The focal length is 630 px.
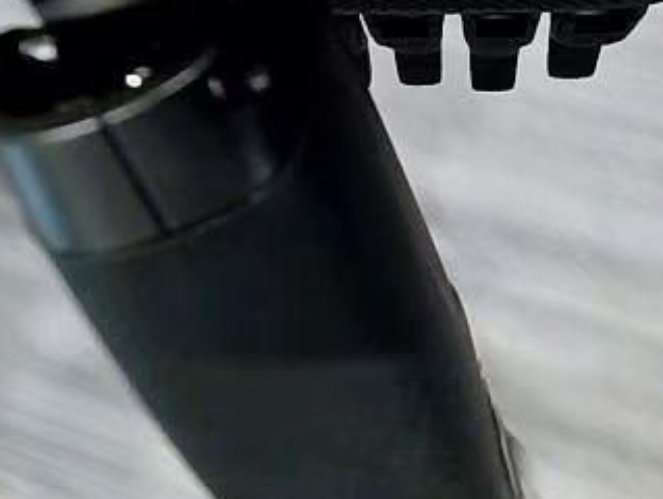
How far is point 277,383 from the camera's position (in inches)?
2.72

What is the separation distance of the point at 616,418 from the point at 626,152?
0.254m

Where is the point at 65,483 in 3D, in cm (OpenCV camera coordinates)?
(-26.8, 24.0, 73.9)

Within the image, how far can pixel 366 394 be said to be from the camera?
0.239 feet

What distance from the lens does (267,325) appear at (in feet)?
0.214

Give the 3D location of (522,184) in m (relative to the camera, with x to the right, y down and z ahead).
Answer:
(0.190, -0.066, 0.602)

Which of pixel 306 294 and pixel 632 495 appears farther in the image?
pixel 632 495

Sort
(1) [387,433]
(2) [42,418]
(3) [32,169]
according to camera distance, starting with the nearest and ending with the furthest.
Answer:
(3) [32,169] → (1) [387,433] → (2) [42,418]

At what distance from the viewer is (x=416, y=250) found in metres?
0.073

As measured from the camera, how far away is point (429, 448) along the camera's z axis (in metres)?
0.080

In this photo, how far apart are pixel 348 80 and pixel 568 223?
1.856 ft

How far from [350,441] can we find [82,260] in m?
0.035

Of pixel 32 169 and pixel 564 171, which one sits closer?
pixel 32 169

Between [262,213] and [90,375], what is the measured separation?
0.744m

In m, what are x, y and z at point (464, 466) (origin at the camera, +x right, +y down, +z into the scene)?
(0.018, 0.029, 0.084)

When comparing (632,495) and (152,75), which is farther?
(632,495)

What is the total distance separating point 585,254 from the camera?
57.2 centimetres

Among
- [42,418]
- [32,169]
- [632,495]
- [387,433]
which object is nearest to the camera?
[32,169]

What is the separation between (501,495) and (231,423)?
4.6cm

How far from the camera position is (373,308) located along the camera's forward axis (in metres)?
0.069

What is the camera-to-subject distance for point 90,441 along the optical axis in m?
0.736

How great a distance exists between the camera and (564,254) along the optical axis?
22.82 inches
